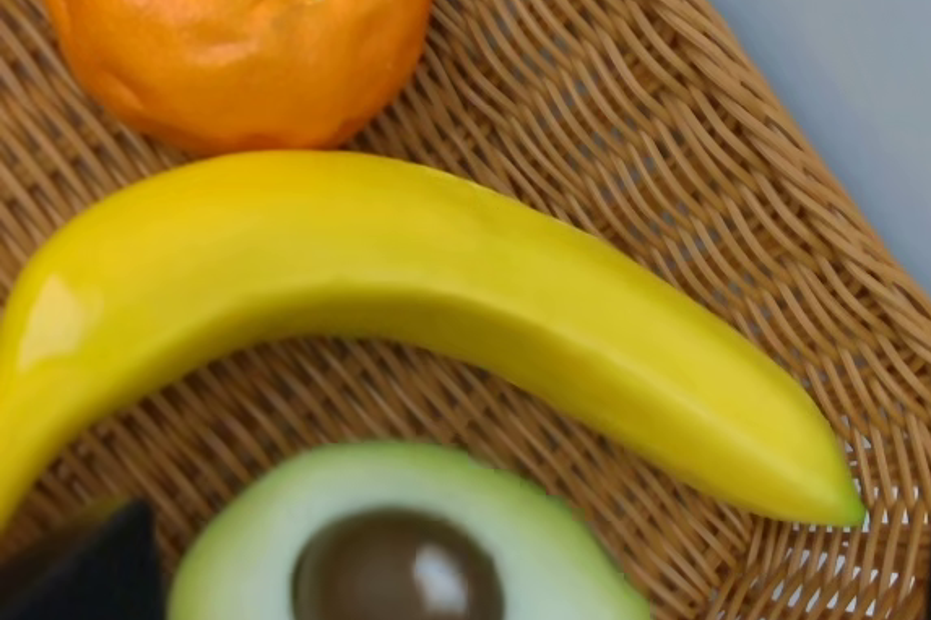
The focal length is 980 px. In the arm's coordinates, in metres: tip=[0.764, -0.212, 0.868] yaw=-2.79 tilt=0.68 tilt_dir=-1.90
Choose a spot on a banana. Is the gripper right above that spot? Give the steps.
Banana: at (407, 288)
Going straight down, the gripper lands at: (379, 503)
Error right in the image ≈ 0.004 m
Error up in the image ≈ 0.039 m
Image right, in the arm's axes = (cos(yaw), sin(yaw)) = (cos(-2.79), sin(-2.79)) = (-0.939, -0.344)
Image up, in the arm's axes = (-sin(yaw), cos(yaw)) = (0.344, -0.939)
Move = error right * image right + error up * image up = 0.004 * (-0.939, -0.344) + 0.039 * (0.344, -0.939) = (0.010, -0.038) m
Goal = tip + move = (0.764, -0.212) + (0.010, -0.038) = (0.774, -0.250) m
Length of the move = sqrt(0.010^2 + (-0.038)^2) = 0.039 m
Lined up (within 0.02 m)? 0.039 >= 0.02, so no
